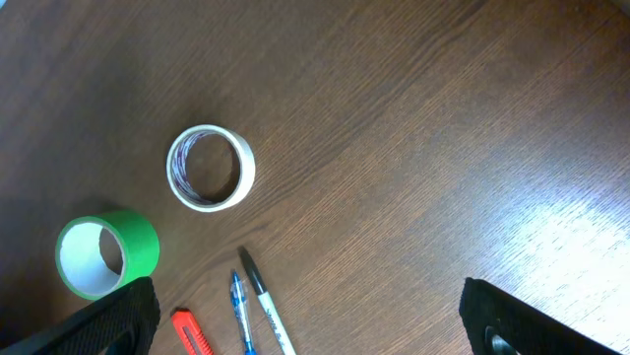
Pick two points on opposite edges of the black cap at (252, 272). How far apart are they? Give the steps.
Physical size ≈ 5.5 cm
Opposite edges: (240, 246), (262, 292)
Apparent size = sqrt((262 - 240)^2 + (292 - 246)^2) = 51 px
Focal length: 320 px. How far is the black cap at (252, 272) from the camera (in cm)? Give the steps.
Depth = focal length * physical size / apparent size = 320 * 5.5 / 51 = 34.5 cm
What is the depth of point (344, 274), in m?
0.336
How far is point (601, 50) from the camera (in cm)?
28.4
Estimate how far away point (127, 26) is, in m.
0.365
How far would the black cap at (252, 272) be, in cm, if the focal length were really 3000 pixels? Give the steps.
Depth = focal length * physical size / apparent size = 3000 * 5.5 / 51 = 323.5 cm
